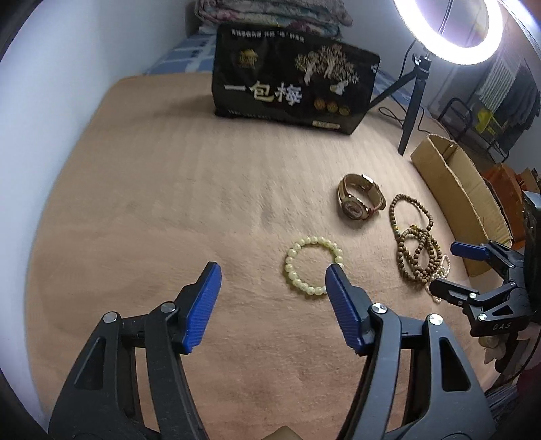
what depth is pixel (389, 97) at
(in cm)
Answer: 52.1 cm
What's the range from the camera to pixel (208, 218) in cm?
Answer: 20.2 cm
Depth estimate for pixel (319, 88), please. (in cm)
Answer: 25.8 cm
